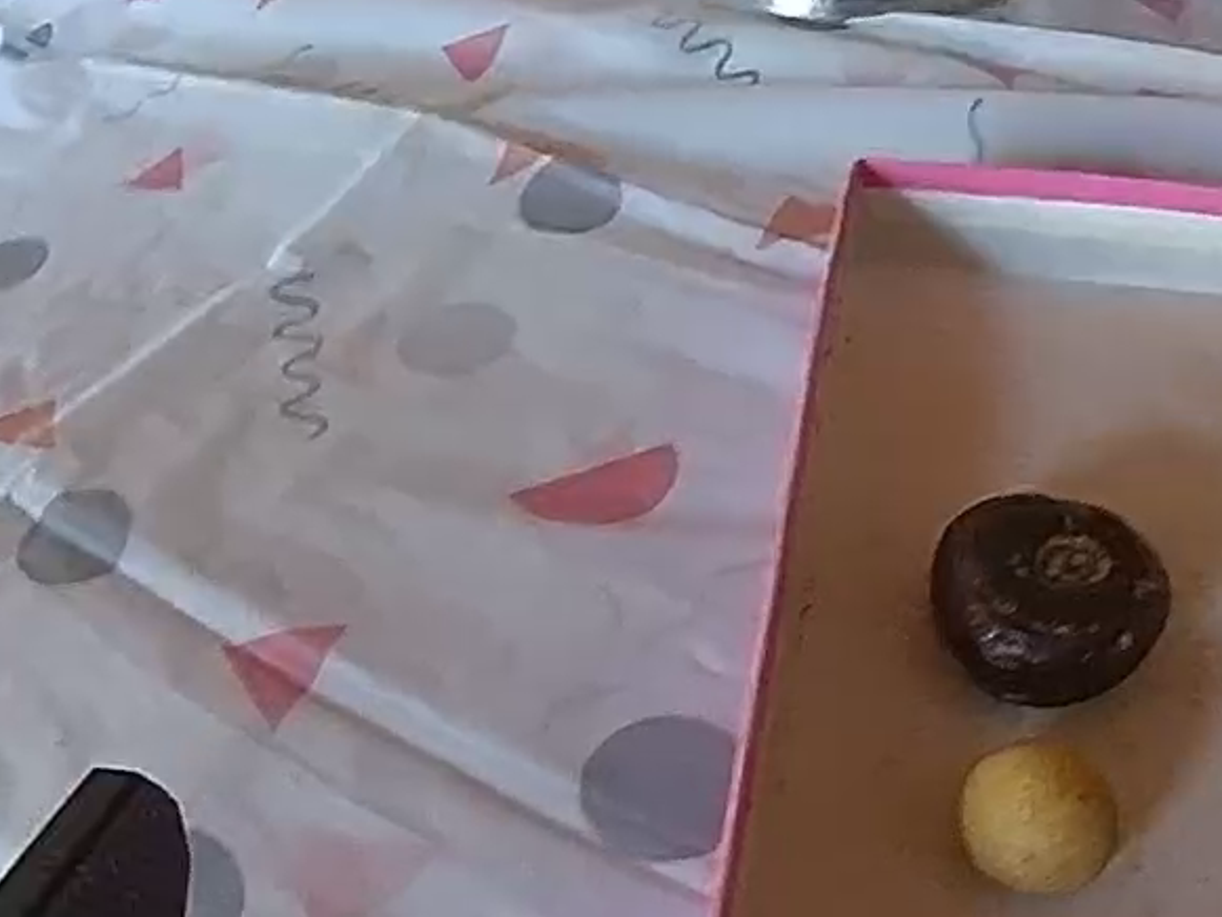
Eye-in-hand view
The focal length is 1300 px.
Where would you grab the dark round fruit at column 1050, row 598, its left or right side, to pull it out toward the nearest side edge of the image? Right.
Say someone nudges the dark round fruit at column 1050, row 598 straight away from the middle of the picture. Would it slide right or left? Right.
